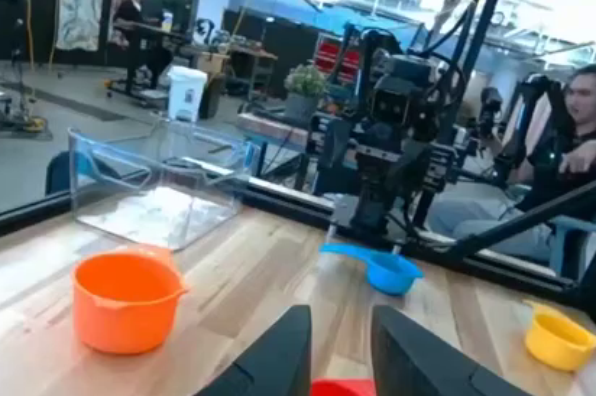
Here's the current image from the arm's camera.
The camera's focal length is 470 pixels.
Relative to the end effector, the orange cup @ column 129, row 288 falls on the left.
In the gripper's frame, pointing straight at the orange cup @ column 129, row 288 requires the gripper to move down.
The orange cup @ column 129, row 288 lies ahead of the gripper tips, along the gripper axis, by 27.8 centimetres.
